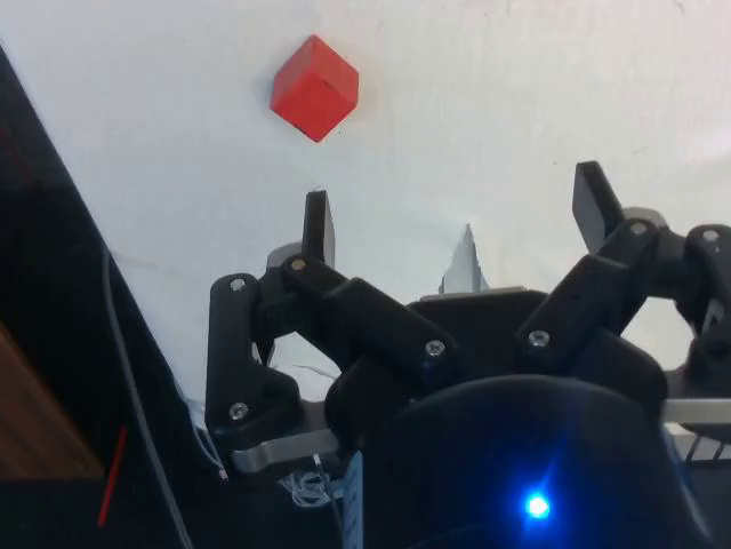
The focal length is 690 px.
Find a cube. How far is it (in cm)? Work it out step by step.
Pixel: (315, 85)
Edge pixels: (289, 120), (342, 59)
Size in pixels = √((342 - 289)² + (120 - 59)²) = 81 px
Physical size ≈ 6.6 cm
Depth = focal length · physical size / size in pixels = 690 · 6.6 / 81 = 56.2 cm
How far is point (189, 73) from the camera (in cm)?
57.7
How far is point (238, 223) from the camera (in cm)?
70.0
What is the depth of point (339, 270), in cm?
74.9
